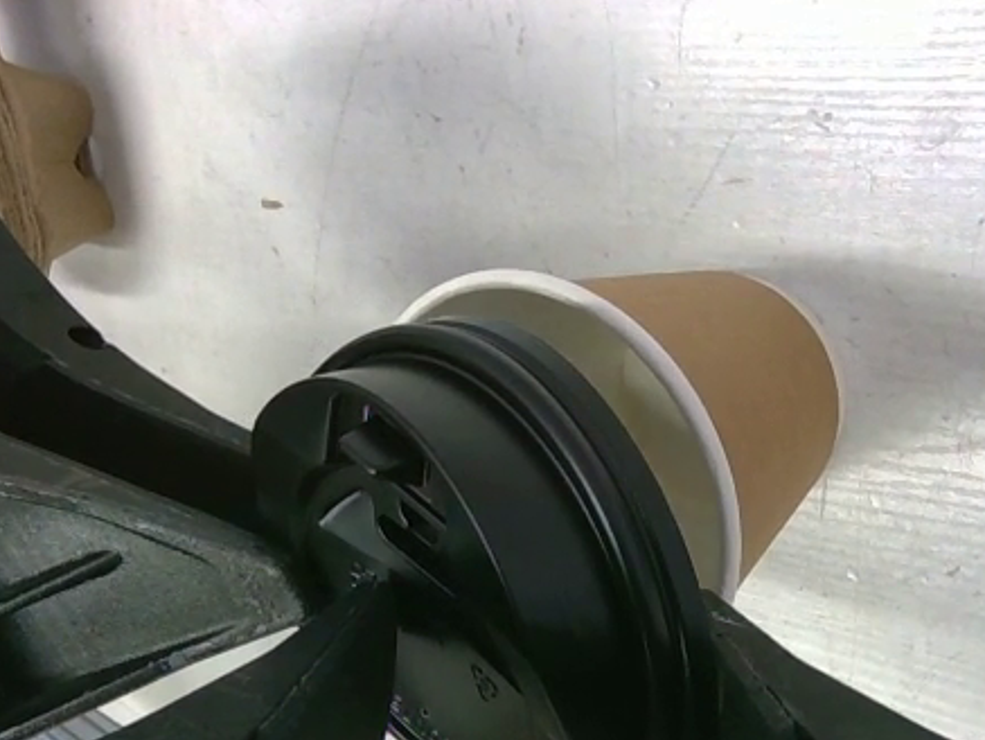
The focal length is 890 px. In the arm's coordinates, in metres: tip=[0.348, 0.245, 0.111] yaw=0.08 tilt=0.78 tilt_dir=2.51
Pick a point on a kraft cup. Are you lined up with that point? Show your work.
Kraft cup: pixel (717, 373)
Where the gripper would land if it went straight down: (532, 605)
Offset right in the picture ≈ 0.013 m
Offset up in the picture ≈ 0.034 m
Picture right, in the arm's axes = (cos(yaw), sin(yaw)) = (cos(0.08), sin(0.08)) = (0.997, 0.080)
Picture up, in the arm's axes = (-sin(yaw), cos(yaw)) = (-0.080, 0.997)
Move = offset right × picture right + offset up × picture up = 0.013 × (0.997, 0.080) + 0.034 × (-0.080, 0.997) = (0.010, 0.035) m
Target = tip + move = (0.348, 0.245) + (0.010, 0.035) = (0.358, 0.280) m
Distance to move = √(0.010² + 0.035²) = 0.036 m
Lined up (within 0.02 m)? 0.036 ≥ 0.02, so no
